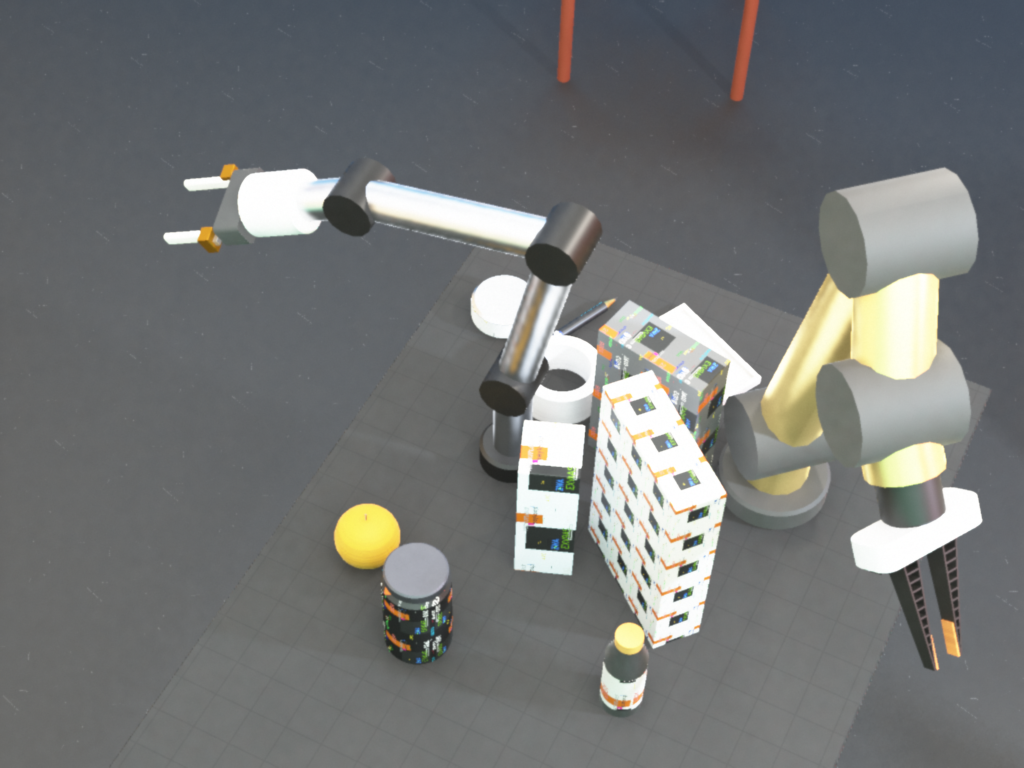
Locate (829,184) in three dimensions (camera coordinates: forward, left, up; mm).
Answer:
(3655, -663, 417)

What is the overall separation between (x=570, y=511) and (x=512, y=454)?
0.180 meters

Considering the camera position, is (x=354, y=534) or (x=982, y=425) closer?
(x=354, y=534)

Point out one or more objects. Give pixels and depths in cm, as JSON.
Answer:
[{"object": "bottle", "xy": [624, 672], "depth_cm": 184.4}, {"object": "marker", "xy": [584, 318], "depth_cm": 226.1}]

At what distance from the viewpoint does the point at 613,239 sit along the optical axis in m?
3.543

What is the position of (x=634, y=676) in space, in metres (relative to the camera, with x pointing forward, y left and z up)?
(1.851, -0.130, -0.309)

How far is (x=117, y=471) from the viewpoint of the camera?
10.361 feet

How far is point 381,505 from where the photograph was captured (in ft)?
6.849

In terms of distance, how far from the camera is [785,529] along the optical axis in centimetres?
207.9

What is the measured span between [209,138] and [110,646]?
4.026 ft

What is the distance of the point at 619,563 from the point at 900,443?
0.464 meters

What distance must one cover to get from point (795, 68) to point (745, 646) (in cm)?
217.7

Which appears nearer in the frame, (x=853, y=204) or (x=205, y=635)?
(x=853, y=204)

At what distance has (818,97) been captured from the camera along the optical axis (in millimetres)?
3822

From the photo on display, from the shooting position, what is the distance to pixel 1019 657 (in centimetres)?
296.1

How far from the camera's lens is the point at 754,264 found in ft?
11.513

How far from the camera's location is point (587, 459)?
7.010 feet

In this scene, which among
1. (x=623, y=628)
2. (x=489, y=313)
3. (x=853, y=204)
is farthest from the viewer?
(x=489, y=313)
